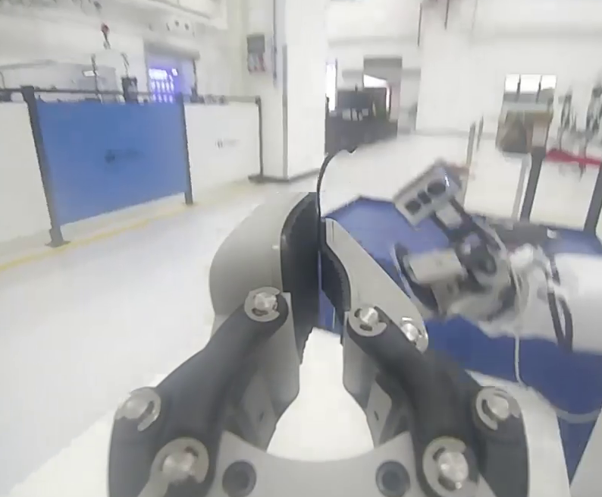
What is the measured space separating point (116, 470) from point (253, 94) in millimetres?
4843

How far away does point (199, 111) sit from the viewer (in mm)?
3827

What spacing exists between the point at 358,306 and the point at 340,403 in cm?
51.5

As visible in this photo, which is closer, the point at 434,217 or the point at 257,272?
the point at 257,272

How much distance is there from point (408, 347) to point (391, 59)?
7.411m

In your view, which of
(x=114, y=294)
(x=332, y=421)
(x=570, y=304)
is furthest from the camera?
(x=114, y=294)

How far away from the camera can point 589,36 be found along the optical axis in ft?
16.899

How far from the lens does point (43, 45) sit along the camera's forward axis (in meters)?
4.424

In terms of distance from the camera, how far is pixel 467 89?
242.93 inches

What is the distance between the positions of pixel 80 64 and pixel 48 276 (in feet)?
10.805

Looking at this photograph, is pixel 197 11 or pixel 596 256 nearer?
pixel 596 256

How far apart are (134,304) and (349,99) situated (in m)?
5.371

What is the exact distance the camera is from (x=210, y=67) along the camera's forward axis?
5141 millimetres

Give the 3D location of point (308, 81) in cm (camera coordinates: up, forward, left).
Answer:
(210.8, 447.0, -9.8)

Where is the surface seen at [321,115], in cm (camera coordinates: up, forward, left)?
(180.7, 484.7, -28.3)

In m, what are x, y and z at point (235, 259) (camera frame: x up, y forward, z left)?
(-0.003, 0.099, 0.018)

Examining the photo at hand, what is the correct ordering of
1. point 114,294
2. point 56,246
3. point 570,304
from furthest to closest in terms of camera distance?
point 56,246 > point 114,294 > point 570,304

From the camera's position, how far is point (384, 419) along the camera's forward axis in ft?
0.267

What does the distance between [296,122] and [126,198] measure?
2.240 m

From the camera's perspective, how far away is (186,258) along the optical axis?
9.071ft

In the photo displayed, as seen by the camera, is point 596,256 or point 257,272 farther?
point 596,256

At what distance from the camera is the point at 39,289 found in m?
2.324

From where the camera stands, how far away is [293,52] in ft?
13.582
